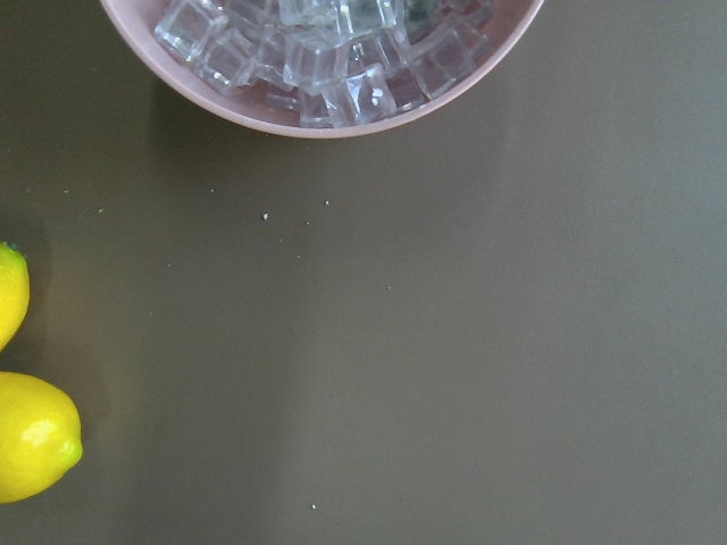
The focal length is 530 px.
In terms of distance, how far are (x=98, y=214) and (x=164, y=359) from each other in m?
0.096

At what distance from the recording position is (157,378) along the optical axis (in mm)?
321

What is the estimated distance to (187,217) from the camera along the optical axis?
315mm

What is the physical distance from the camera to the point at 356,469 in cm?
32.1

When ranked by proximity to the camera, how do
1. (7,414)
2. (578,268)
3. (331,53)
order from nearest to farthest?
(331,53) → (7,414) → (578,268)

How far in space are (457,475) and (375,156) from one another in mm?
198

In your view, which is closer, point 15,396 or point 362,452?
point 15,396

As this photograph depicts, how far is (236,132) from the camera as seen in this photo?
0.311 m

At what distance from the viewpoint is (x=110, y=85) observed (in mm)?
311

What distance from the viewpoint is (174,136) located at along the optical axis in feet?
1.024

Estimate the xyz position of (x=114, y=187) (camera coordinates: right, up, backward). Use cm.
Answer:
(-15.0, 5.0, -31.5)

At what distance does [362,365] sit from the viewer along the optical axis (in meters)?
0.317

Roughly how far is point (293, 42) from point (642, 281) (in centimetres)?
23.5

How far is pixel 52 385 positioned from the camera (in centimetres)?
30.1

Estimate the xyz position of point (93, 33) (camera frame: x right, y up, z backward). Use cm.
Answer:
(-16.1, 14.1, -31.0)

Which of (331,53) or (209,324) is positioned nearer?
(331,53)

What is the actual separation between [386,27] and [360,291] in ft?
0.484

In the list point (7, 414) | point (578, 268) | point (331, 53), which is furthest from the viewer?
point (578, 268)

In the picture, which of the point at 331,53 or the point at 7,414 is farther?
the point at 7,414

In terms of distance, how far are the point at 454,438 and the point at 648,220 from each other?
0.172m

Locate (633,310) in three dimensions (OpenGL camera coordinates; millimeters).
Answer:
(158, -23, -310)

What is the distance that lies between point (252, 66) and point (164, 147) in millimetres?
90

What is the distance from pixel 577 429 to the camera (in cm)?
31.5
